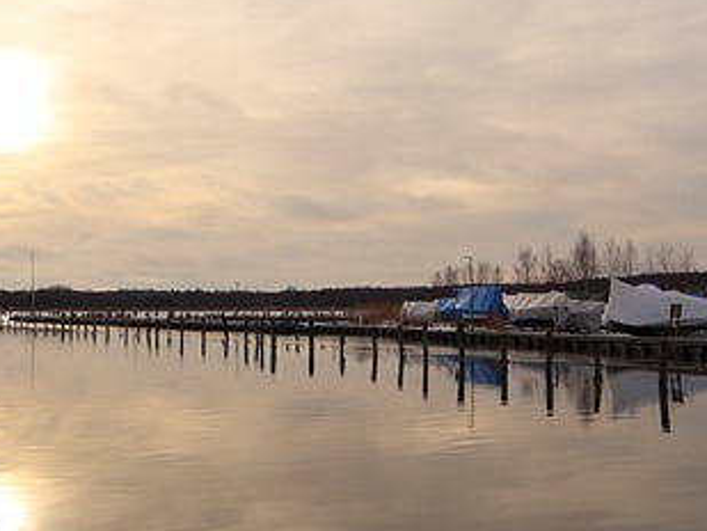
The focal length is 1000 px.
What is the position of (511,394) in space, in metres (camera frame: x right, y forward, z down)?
(5.57, 36.93, 4.62)

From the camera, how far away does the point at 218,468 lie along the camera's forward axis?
19.3 metres

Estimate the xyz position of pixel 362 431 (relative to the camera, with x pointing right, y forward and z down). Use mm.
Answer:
(197, 25491, 4167)

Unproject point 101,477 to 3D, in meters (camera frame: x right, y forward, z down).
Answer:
(-4.54, 17.82, 3.83)

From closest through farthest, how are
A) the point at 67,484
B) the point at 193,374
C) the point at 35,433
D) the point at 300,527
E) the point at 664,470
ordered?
the point at 300,527
the point at 67,484
the point at 664,470
the point at 35,433
the point at 193,374

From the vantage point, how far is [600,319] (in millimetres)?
75097

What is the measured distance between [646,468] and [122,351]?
5523 cm

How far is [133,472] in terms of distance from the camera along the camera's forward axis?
1847 centimetres

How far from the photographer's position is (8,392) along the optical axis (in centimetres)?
3624

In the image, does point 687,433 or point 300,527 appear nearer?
point 300,527

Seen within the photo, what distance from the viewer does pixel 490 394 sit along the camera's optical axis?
36908 millimetres

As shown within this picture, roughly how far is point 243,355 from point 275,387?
2387cm

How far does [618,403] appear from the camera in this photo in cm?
3400

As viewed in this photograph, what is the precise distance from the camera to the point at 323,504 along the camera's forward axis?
617 inches

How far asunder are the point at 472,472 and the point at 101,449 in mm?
8042

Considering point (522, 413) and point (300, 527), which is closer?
point (300, 527)

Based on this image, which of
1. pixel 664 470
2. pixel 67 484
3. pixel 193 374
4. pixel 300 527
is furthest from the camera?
pixel 193 374

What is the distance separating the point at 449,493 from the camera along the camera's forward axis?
670 inches

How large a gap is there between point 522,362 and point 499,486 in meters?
39.5

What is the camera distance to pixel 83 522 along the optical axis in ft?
45.5

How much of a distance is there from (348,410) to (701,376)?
23075 mm

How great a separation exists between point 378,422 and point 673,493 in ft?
36.2
